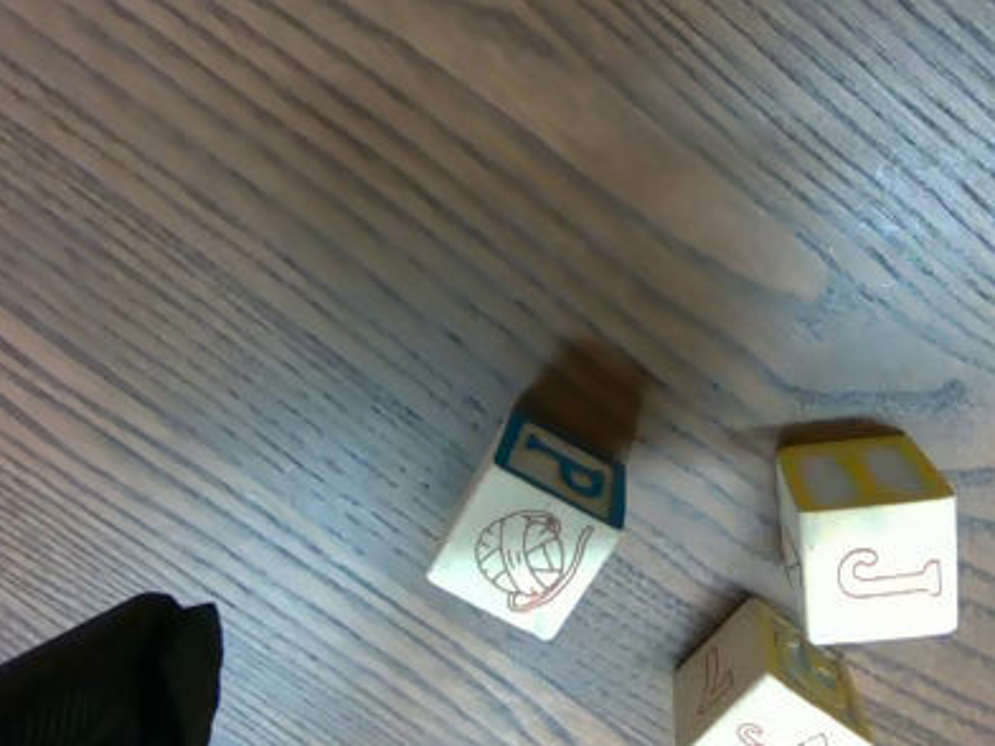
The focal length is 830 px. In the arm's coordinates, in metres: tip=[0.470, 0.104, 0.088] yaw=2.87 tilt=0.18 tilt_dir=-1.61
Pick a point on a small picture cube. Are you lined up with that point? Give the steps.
Small picture cube: at (531, 534)
Going straight down, the gripper lands at: (608, 389)
Offset right in the image ≈ -0.014 m
Offset up in the image ≈ -0.020 m
Image right, in the arm's axes = (cos(yaw), sin(yaw)) = (cos(2.87), sin(2.87)) = (-0.963, 0.268)
Image up, in the arm's axes = (-sin(yaw), cos(yaw)) = (-0.268, -0.963)
Move = offset right × image right + offset up × image up = -0.014 × (-0.963, 0.268) + (-0.020) × (-0.268, -0.963) = (0.019, 0.016) m
Goal = tip + move = (0.470, 0.104) + (0.019, 0.016) = (0.489, 0.120) m
Distance to move = √(0.019² + 0.016²) = 0.025 m
Lined up (within 0.02 m)? 0.025 ≥ 0.02, so no
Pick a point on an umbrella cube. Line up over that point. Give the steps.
Umbrella cube: at (775, 734)
Going straight down, the gripper lands at: (608, 389)
Offset right in the image ≈ 0.037 m
Offset up in the image ≈ -0.066 m
Image right, in the arm's axes = (cos(yaw), sin(yaw)) = (cos(2.87), sin(2.87)) = (-0.963, 0.268)
Image up, in the arm's axes = (-sin(yaw), cos(yaw)) = (-0.268, -0.963)
Move = offset right × image right + offset up × image up = 0.037 × (-0.963, 0.268) + (-0.066) × (-0.268, -0.963) = (-0.018, 0.073) m
Goal = tip + move = (0.470, 0.104) + (-0.018, 0.073) = (0.452, 0.177) m
Distance to move = √((-0.018)² + 0.073²) = 0.075 m
Already lined up (within 0.02 m)? 0.075 ≥ 0.02, so no
